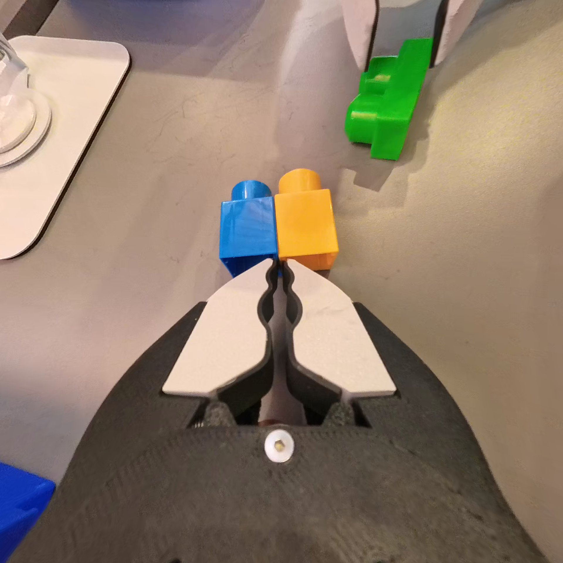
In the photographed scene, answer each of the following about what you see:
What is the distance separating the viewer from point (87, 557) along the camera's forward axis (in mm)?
36

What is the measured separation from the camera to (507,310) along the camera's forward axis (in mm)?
134

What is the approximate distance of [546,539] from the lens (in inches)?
4.29

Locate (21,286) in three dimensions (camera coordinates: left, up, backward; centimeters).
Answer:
(19.7, -0.4, -17.9)

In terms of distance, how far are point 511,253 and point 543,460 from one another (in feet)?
0.353

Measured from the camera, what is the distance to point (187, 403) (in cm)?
6.0

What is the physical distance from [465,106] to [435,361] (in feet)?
0.587

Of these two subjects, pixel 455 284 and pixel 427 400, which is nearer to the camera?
pixel 427 400

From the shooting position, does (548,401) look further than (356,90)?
No

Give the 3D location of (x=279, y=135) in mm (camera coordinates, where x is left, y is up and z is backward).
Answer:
(1, 113, -183)

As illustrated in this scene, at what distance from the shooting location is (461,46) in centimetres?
18.0

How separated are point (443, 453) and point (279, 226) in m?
0.109

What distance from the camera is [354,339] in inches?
3.08

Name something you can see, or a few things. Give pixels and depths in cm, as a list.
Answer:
- blue single-stud block (247,228): 12.9 cm
- white rounded tray (76,115): 21.1 cm
- orange single-stud block (304,225): 12.7 cm

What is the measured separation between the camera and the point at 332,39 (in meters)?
0.199

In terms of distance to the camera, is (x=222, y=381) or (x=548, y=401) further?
(x=548, y=401)

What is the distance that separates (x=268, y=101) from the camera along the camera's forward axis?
19.2 cm

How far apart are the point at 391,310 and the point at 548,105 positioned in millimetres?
179
